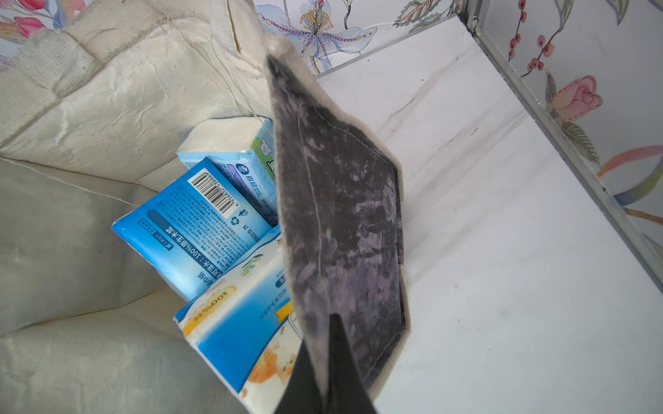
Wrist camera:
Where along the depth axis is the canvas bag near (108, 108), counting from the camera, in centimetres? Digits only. 18.2
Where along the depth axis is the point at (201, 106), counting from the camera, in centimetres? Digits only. 23.0
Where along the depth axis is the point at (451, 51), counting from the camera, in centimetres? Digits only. 40.6
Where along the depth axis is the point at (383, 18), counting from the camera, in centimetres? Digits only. 45.6
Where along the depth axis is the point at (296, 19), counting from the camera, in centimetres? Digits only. 43.3
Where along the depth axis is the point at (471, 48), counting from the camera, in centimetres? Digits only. 39.4
